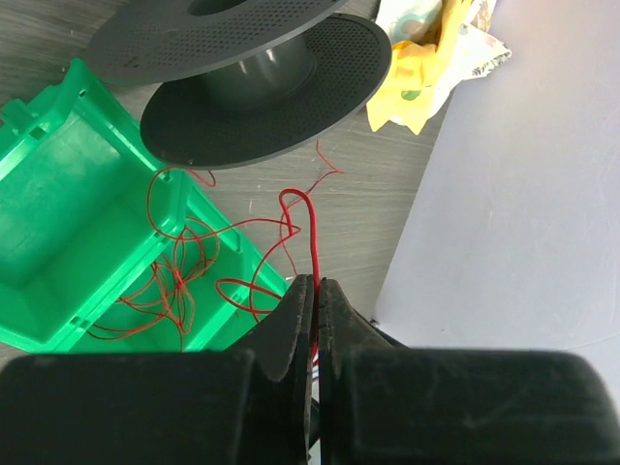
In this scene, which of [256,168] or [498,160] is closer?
[256,168]

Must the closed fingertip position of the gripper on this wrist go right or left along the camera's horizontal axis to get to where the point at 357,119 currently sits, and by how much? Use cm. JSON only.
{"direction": "right", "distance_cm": 6.5}

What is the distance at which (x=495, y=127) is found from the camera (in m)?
0.70

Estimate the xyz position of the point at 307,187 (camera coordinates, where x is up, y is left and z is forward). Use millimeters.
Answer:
(60, 3, 560)

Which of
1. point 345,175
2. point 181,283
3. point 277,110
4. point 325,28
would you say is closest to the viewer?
point 277,110

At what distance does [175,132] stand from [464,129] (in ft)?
1.92

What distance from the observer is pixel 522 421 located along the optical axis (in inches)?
1.19

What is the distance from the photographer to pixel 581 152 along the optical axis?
0.62m

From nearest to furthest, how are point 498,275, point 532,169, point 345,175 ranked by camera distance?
1. point 345,175
2. point 532,169
3. point 498,275

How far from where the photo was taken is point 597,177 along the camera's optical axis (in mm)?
609

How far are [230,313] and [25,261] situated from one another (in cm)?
18.7

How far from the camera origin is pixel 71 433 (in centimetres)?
3.1

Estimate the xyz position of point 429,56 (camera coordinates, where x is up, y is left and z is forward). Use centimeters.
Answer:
(21.5, -14.7, 50.8)

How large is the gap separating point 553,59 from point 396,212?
34.3 centimetres

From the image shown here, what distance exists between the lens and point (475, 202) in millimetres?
734

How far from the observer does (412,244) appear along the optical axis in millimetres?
816

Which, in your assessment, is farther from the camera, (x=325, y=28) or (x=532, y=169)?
(x=532, y=169)

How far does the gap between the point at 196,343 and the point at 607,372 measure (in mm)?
599

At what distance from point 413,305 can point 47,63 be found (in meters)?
0.71

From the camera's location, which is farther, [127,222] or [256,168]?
[256,168]

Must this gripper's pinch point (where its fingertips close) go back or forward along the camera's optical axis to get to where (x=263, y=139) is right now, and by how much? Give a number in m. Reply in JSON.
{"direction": "forward", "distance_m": 0.116}

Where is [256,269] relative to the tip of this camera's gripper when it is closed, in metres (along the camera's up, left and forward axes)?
(-0.023, 0.062, 0.327)

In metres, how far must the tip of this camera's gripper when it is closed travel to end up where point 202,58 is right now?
0.14

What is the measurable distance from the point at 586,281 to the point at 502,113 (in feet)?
0.99

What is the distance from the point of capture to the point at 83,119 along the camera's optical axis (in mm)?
332

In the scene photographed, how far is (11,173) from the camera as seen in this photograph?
1.052 feet

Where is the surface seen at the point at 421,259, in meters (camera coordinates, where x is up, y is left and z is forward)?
(-0.052, -0.218, 0.808)
